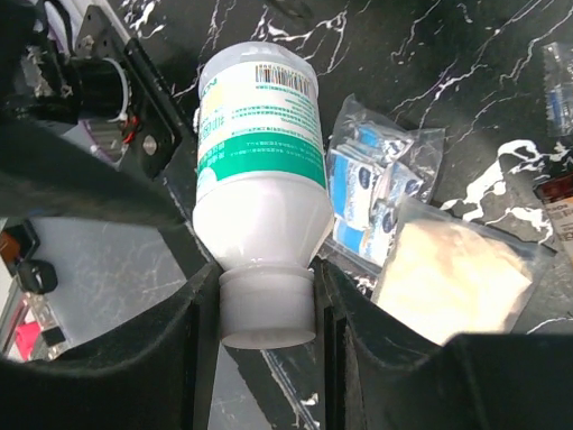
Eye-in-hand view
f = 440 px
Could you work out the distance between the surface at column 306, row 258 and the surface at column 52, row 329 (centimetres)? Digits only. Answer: 75.1
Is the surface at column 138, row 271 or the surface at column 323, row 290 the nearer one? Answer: surface at column 323, row 290
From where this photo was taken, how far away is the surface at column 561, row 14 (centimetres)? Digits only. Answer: 22.5
